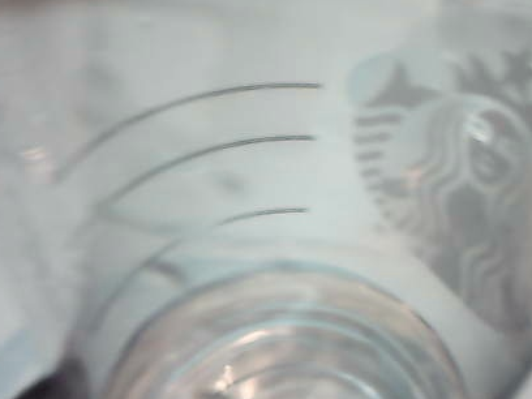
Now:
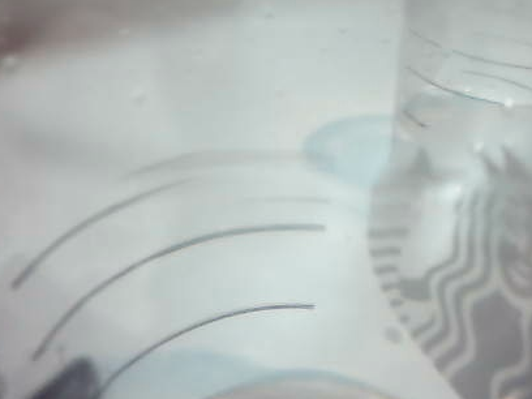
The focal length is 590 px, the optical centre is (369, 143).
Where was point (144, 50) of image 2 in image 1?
out of view
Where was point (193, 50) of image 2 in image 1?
out of view
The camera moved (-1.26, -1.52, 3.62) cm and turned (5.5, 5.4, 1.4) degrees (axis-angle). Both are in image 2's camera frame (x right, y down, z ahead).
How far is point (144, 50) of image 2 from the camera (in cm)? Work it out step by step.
In image 1: out of view, so can't triangulate
Depth ≈ 37.5 cm
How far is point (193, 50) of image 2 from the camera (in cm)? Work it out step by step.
In image 1: out of view, so can't triangulate
Depth ≈ 38.7 cm
